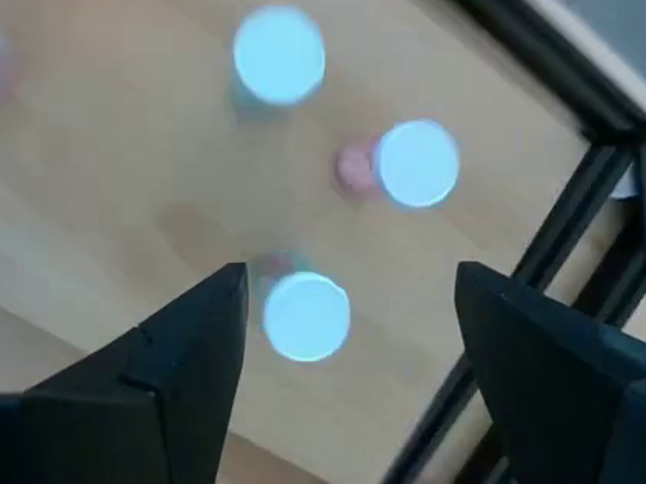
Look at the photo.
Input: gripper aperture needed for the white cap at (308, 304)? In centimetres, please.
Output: roughly 2.4 cm
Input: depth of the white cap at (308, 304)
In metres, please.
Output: roughly 0.140 m
